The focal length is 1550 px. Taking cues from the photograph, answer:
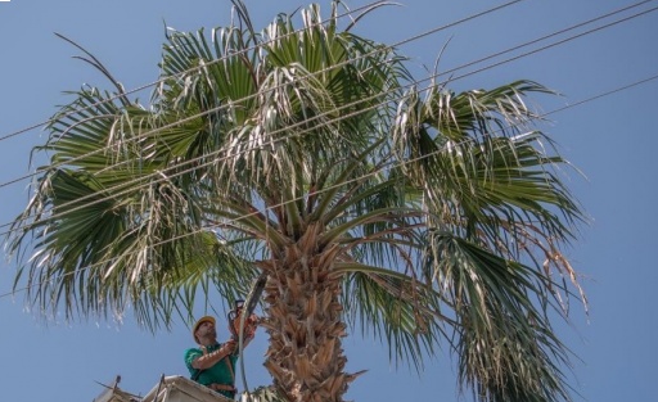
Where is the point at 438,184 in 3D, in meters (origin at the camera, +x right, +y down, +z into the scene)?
(0.82, -0.13, 11.64)

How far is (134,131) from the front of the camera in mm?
11805

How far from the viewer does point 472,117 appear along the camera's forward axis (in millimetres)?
11765

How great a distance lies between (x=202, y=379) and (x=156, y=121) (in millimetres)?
2015

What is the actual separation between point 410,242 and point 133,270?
7.36 feet

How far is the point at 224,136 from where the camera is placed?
38.4ft

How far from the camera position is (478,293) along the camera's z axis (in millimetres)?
10973

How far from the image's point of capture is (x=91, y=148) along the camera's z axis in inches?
482

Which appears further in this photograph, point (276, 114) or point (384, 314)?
point (384, 314)

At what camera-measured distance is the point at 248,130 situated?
1127cm

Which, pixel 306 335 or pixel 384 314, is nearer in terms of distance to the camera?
pixel 306 335

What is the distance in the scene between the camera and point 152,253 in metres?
11.3

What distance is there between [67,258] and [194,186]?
1203 mm

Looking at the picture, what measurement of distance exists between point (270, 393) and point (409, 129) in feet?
7.27

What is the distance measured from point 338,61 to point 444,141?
1104mm

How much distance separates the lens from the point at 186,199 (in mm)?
11391

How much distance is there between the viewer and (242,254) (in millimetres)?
13731

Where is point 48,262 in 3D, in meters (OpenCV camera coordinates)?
(-2.16, 0.47, 11.83)

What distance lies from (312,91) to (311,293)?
1.50m

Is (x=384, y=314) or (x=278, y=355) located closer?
(x=278, y=355)

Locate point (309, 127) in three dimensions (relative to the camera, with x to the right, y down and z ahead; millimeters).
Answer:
(-145, -535, 11301)
